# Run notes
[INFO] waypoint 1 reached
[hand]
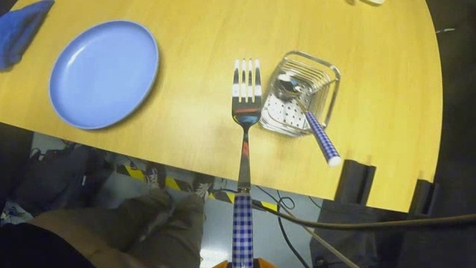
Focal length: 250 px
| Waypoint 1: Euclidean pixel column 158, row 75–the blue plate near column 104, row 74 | 9.9 centimetres |
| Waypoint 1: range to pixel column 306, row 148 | 37.5 centimetres |
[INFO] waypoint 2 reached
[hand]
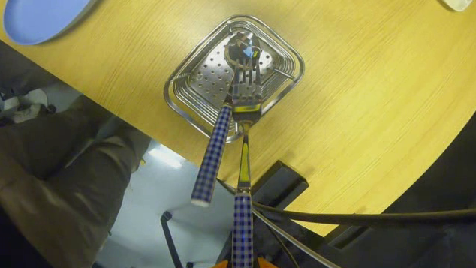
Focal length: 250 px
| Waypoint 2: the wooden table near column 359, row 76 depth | 27.5 centimetres |
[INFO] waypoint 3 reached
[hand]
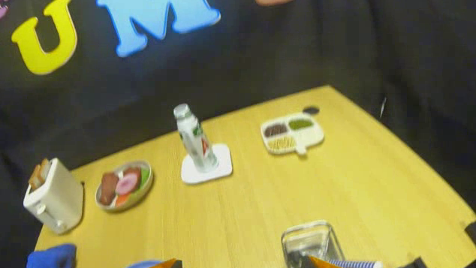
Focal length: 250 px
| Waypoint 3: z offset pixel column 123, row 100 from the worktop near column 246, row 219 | 32.4 centimetres |
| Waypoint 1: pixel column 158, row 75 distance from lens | 37.1 centimetres |
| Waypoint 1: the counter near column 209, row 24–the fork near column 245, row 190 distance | 35.4 centimetres |
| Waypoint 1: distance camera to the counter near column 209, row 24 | 38.6 centimetres |
